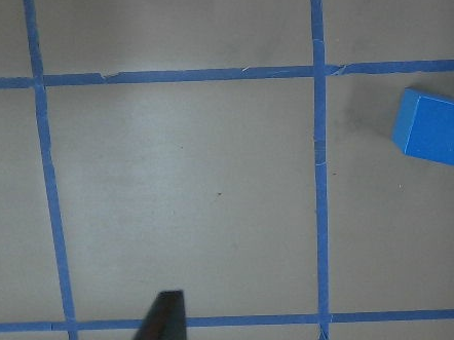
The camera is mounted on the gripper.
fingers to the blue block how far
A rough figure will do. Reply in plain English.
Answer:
Distance from the claw tips to the blue block is estimated at 24 cm.
